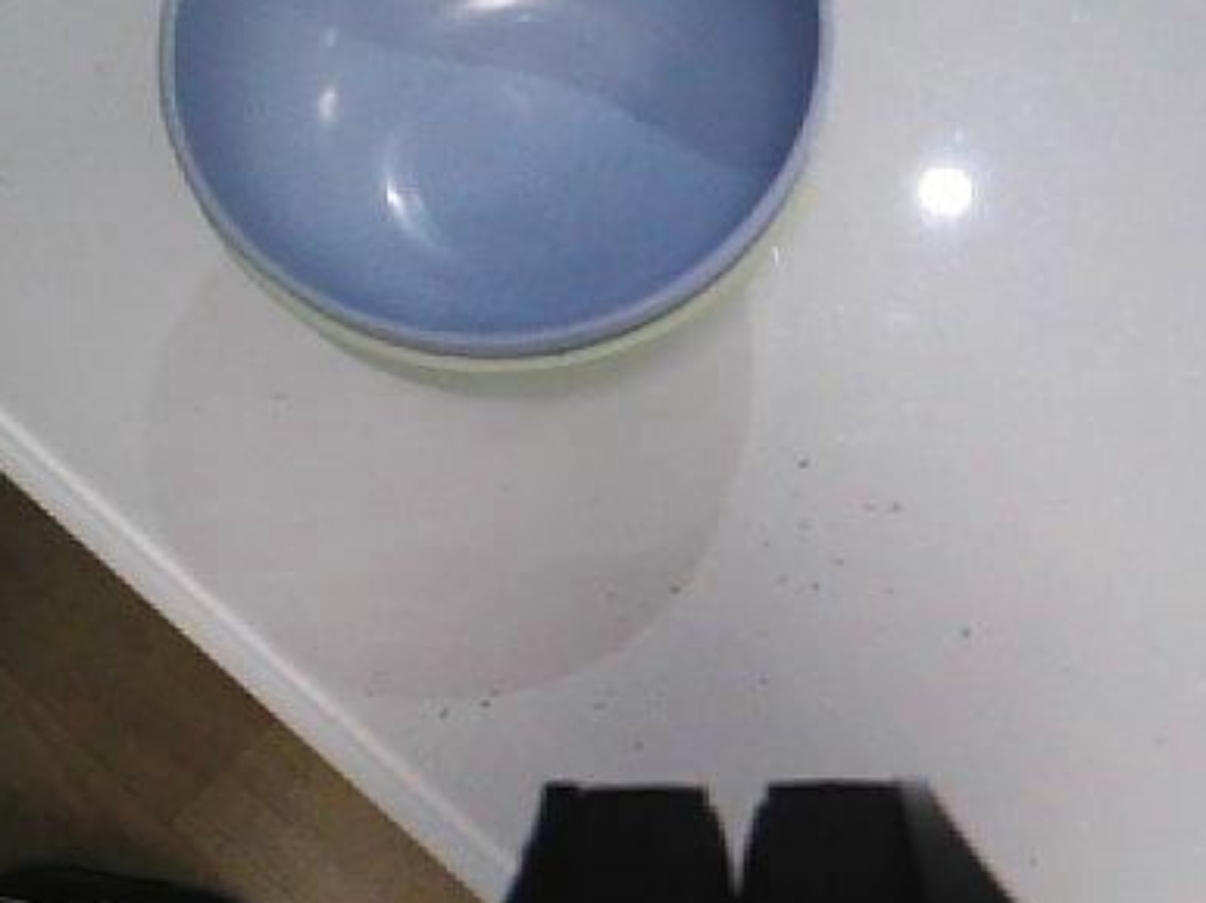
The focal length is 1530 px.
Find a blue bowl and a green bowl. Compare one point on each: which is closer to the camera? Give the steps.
Blue bowl: pixel (495, 54), depth ≈ 36.8 cm
Green bowl: pixel (623, 323), depth ≈ 29.1 cm
Depths: 29.1 < 36.8
Closer: green bowl
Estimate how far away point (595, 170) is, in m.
0.36
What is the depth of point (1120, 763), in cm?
33.3
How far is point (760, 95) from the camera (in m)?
0.34
